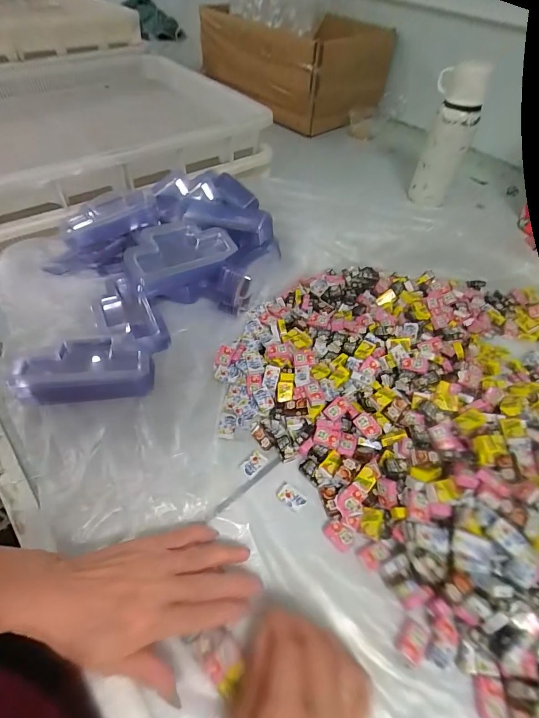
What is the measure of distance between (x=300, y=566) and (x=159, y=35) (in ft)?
6.090

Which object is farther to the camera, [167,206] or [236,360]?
[167,206]

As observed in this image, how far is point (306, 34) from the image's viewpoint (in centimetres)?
94.8

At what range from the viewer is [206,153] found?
2.139ft

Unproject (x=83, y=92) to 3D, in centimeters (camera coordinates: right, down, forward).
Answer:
(-37.1, -53.2, 73.6)

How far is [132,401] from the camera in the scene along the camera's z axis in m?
0.419

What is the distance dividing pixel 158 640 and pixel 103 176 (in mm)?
593

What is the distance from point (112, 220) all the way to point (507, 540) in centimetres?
58.3

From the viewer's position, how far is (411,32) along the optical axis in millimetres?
900

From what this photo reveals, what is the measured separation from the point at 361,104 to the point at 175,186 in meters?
0.689

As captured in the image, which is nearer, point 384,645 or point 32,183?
point 384,645

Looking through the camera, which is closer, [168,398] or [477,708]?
[477,708]

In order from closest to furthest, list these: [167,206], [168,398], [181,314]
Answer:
[168,398], [181,314], [167,206]

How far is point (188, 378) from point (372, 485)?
23.2 cm

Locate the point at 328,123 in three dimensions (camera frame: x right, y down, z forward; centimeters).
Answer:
(15.7, -62.3, 97.9)

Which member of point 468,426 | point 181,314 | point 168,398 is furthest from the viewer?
point 181,314

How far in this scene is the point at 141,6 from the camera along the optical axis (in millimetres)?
1437

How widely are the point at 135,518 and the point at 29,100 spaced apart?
33.84 inches

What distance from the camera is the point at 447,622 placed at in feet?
0.957

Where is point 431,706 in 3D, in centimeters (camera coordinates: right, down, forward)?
(12.0, 25.7, 27.4)

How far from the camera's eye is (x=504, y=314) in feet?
1.728

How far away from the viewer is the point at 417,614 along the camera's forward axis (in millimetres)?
307

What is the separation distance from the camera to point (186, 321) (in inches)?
19.15
